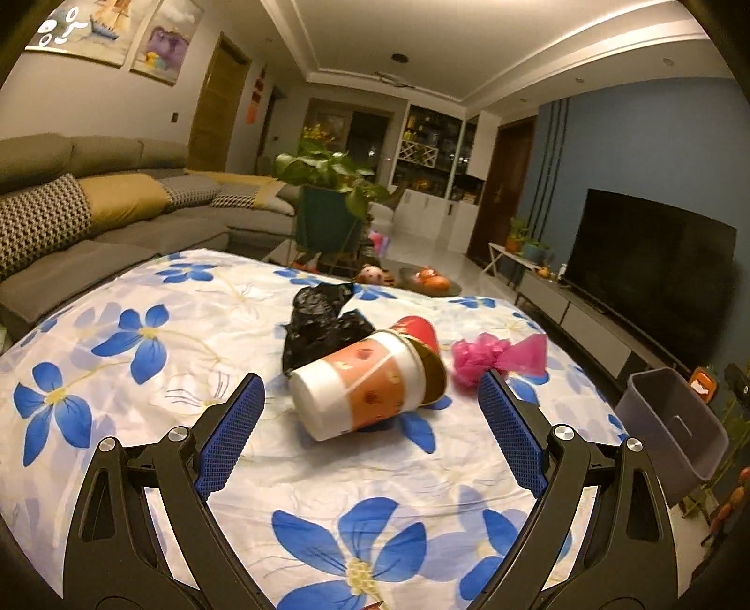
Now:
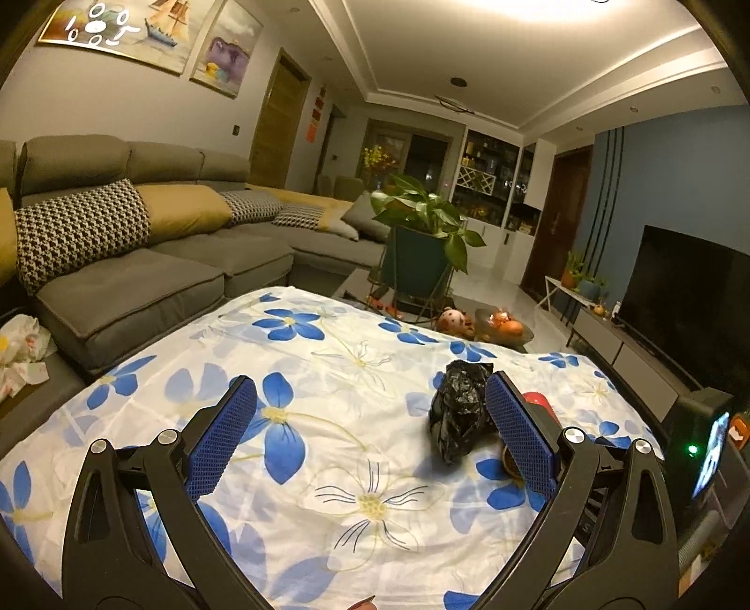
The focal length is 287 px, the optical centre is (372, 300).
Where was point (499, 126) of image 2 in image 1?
[442, 100]
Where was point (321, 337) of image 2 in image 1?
[210, 279]
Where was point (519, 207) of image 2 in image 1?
[462, 178]
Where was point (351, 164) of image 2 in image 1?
[292, 144]
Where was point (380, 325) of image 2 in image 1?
[275, 272]
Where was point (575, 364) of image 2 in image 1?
[491, 306]
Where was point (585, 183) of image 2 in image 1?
[528, 152]
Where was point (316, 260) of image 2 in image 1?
[250, 236]
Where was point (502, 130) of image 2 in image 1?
[444, 104]
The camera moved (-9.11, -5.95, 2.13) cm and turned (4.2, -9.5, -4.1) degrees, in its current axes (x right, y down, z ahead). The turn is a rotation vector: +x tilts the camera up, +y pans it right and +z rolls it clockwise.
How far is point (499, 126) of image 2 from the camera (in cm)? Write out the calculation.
Same point in image 1: (442, 100)
Lens distortion: too large to triangulate
Depth by eye ≈ 394.0 cm
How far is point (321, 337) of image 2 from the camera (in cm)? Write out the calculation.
Same point in image 1: (210, 279)
Lens distortion: too large to triangulate
Depth by eye ≈ 34.3 cm
